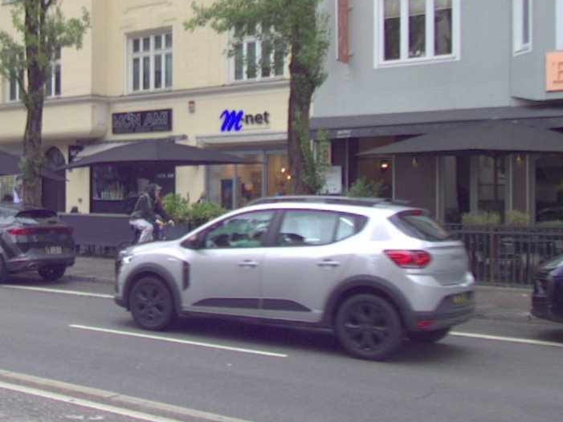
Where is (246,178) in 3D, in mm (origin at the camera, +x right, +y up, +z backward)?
(-1215, 1081, -27984)

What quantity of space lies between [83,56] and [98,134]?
2683mm

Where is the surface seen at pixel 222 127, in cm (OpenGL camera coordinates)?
(-183, 252, -2524)

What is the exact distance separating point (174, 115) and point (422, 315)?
19.1 metres

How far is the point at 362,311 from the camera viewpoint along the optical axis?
26.9 ft

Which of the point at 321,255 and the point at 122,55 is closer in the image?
the point at 321,255

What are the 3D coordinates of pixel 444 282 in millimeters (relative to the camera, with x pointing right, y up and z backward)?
(1412, -622, -7905)

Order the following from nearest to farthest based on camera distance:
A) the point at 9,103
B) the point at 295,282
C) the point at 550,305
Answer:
the point at 295,282, the point at 550,305, the point at 9,103

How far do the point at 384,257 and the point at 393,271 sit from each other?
0.18 m

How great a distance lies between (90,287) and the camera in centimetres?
1474

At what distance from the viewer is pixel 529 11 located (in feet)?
70.7

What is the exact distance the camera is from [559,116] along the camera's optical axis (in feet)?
65.2

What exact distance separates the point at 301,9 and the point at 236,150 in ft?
33.8

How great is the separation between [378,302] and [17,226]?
26.6ft

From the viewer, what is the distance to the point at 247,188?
2495 centimetres

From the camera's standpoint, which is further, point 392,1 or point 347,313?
point 392,1

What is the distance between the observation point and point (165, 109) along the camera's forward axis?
26237mm

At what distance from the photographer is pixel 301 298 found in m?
8.47

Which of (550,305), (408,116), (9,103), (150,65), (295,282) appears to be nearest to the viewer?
(295,282)

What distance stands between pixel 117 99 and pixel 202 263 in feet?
62.0

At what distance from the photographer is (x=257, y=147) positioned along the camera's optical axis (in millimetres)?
24746

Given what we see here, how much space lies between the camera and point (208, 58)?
25446 mm

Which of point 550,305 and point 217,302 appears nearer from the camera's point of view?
point 217,302
